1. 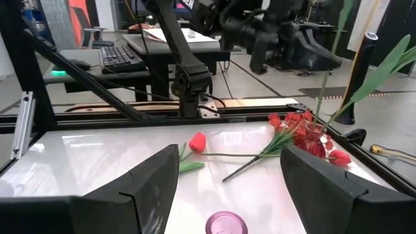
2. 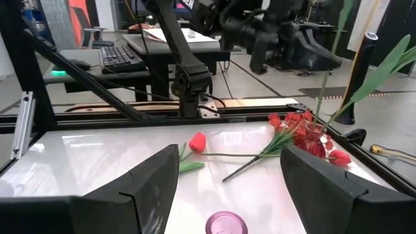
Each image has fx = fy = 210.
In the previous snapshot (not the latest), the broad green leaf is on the right.
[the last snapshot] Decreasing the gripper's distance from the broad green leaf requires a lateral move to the right.
